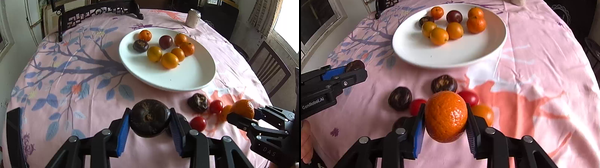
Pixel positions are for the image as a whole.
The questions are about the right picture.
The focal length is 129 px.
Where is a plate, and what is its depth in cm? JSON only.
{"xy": [453, 54], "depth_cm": 24.8}
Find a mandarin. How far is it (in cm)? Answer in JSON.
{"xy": [446, 116], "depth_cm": 8.8}
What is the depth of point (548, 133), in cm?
12.9
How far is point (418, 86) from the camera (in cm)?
22.2
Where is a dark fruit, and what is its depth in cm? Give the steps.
Position in the image: (444, 83)
Edges: (430, 84), (457, 83)
Span in the image = √((457 − 430)² + (84 − 83)²) = 27 px
Real span ≈ 4.1 cm
Depth = focal length × real span ÷ span in the image = 129 × 4.1 ÷ 27 = 19.6 cm
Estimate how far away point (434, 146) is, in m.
0.156
